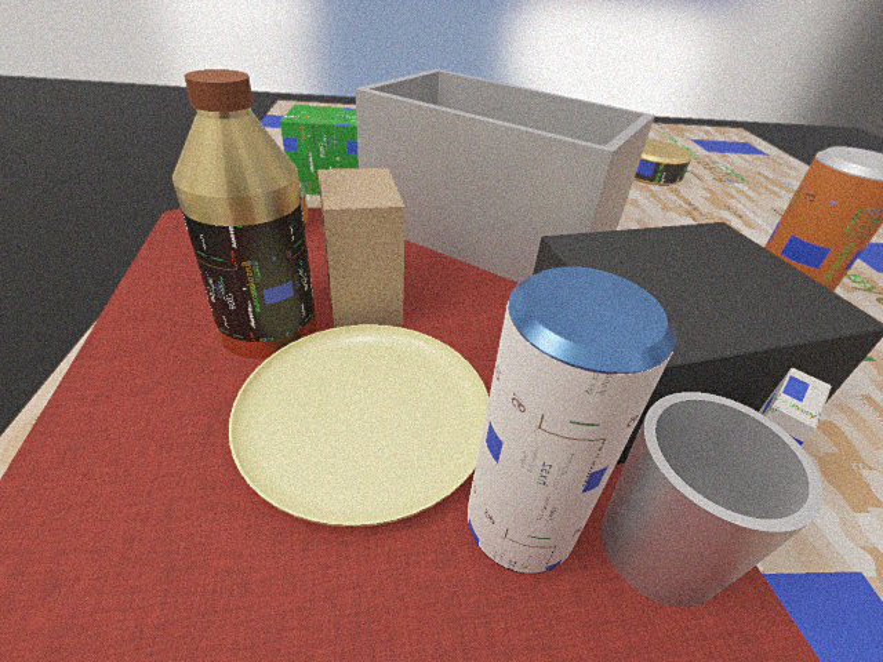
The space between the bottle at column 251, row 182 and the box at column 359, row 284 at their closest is 1.2 centimeters.
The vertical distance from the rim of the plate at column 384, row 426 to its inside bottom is 0.9 centimeters.
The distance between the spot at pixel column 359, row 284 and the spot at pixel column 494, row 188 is 13.7 centimeters.
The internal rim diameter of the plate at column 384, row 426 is 14.3 centimeters.
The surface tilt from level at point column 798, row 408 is 1 deg.
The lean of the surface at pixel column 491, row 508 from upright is 0 deg.
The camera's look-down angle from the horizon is 39 deg.
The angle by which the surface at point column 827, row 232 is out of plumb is 0 deg.
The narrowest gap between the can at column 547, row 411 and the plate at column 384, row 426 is 0.5 centimeters.
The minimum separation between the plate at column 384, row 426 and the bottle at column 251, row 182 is 0.4 centimeters.
